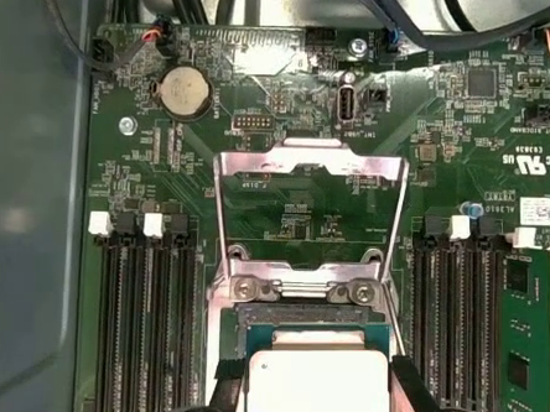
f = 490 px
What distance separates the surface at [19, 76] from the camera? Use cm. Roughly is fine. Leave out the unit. 16
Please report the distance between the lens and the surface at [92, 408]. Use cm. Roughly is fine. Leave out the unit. 20
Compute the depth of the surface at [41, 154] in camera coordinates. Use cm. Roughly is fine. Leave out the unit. 17
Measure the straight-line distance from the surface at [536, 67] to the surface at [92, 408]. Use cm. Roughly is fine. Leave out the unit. 23
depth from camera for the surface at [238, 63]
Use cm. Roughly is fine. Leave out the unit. 20
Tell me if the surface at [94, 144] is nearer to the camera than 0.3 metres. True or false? true
